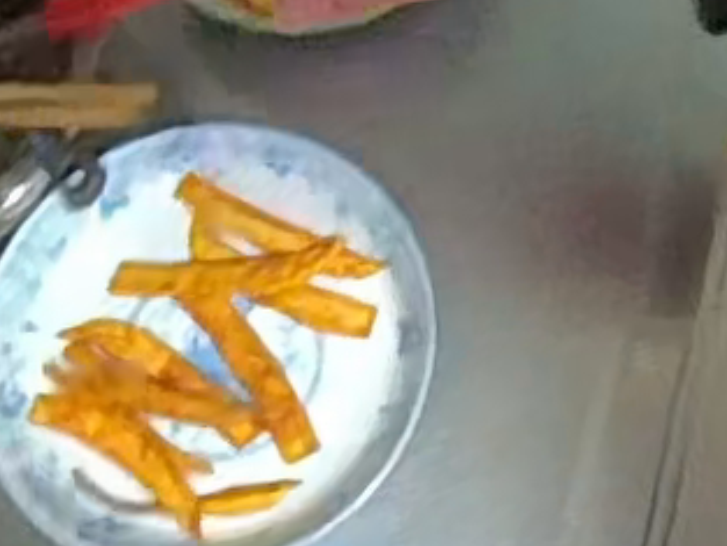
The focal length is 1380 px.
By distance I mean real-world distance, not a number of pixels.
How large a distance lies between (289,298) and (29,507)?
0.459 ft

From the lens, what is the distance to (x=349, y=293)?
0.62m

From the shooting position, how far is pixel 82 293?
0.64 metres

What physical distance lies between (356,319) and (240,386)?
5.9cm

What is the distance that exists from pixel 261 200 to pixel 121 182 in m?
0.07

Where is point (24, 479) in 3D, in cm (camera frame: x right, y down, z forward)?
(-14.3, 8.7, 60.6)

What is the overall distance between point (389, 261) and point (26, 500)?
18.4 cm

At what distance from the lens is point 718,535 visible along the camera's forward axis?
1346mm

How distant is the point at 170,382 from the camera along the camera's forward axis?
24.61 inches

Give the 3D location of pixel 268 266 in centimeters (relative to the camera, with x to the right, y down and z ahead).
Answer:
(-4.3, -0.3, 62.9)

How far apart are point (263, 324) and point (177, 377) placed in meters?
0.04

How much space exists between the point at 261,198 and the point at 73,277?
9.2cm

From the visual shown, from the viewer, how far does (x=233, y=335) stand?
0.63 m

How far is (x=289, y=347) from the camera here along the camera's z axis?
0.62m

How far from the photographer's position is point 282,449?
0.61 meters

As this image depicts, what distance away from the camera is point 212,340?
0.63 m

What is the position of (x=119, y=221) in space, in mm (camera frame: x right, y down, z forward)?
(-112, -24, 648)

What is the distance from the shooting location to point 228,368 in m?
0.63
